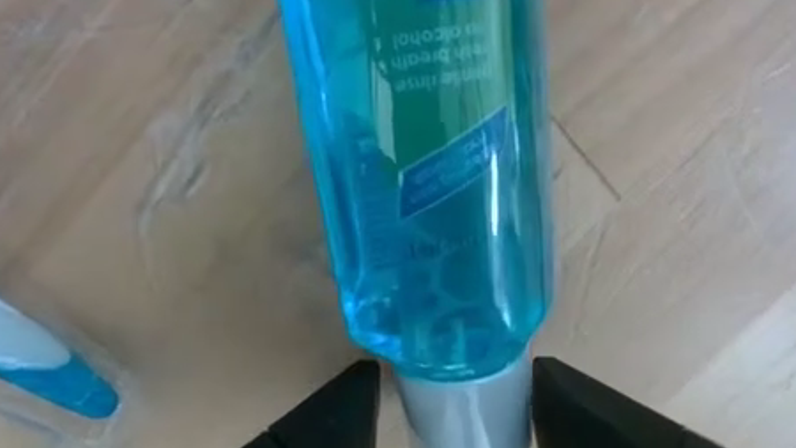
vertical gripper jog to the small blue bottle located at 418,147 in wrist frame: Up by 2 inches.
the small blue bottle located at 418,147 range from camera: 3 inches.
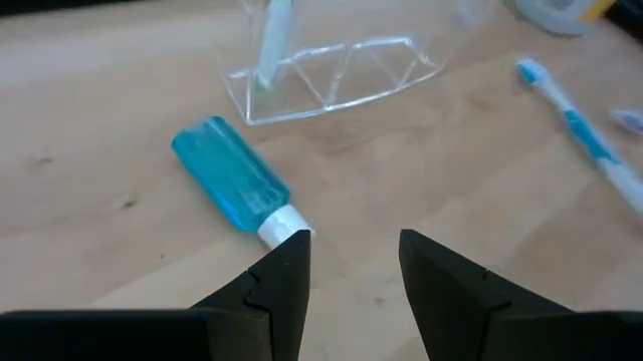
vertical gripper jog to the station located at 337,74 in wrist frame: Up by 2 inches.
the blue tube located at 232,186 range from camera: 6 inches.
